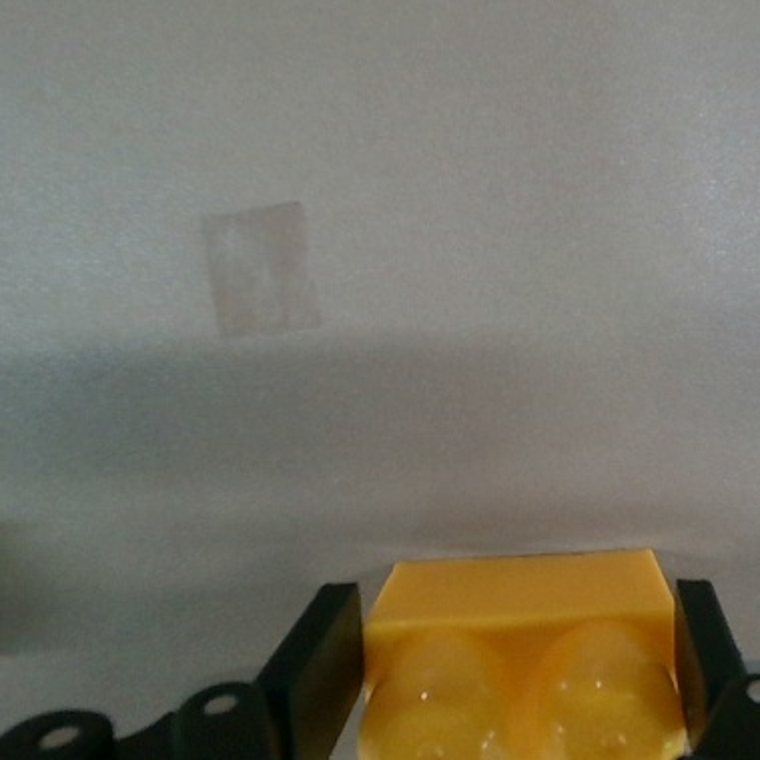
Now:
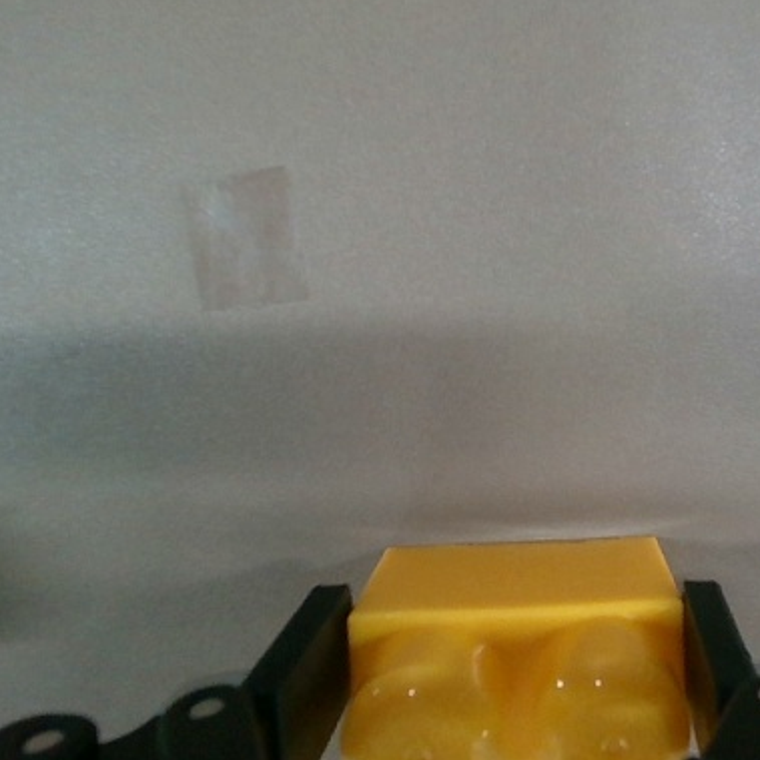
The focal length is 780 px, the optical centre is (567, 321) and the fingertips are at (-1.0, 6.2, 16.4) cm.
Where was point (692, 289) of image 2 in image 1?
[683, 319]
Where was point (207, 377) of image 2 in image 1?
[224, 400]
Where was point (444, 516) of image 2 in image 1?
[449, 531]
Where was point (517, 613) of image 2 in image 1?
[522, 621]
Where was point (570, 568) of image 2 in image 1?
[570, 579]
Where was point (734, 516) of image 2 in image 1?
[725, 530]
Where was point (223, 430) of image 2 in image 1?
[238, 449]
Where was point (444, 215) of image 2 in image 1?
[449, 248]
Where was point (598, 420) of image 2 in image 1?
[595, 440]
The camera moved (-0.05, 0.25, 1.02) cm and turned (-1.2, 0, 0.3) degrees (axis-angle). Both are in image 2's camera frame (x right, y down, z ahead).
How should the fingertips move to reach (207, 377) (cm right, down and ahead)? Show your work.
In image 1: (224, 400)
Lens distortion: small
Without the rotation = (224, 400) rotated by (1.2, 0, -0.3) degrees = (225, 385)
Disparity in x = 225 - 207 = 18 px
Pixels from centre = 225 - 567 = -342 px
Depth = (focal length * move right - pixels from centre * move ahead) / disparity = (780 * (-0.05) - (-342) * 1.02) / 18 = (-39 - (-348.84)) / 18 = 309.84 / 18 = 17.2 cm
Right of the camera = (x - centre x) * depth / focal length = (207 - 567) * 17.2 / 780 = -7.9 cm
Down from the camera = (y - centre y) * depth / focal length = (377 - 321) * 17.2 / 780 = 1.2 cm
From the fingertips = (right, down, depth) - fingertips = (-7.9, 1.2, 17.2) - (-1.0, 6.2, 16.4) = (-6.9, -5.0, 0.8) cm
Between the fingers? no
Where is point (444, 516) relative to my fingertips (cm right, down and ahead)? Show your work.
In image 1: (449, 531)
Lens distortion: small
Without the rotation = (449, 531) rotated by (1.2, 0, -0.3) degrees = (451, 514)
Disparity in x = 451 - 444 = 7 px, too small to triangulate
Depth ~ 17.5 cm
Right of the camera = (x - centre x) * depth / focal length = (444 - 567) * 17.5 / 780 = -2.8 cm
Down from the camera = (y - centre y) * depth / focal length = (516 - 321) * 17.5 / 780 = 4.4 cm
From the fingertips = (right, down, depth) - fingertips = (-2.8, 4.4, 17.5) - (-1.0, 6.2, 16.4) = (-1.8, -1.8, 1.1) cm
Between the fingers? maybe
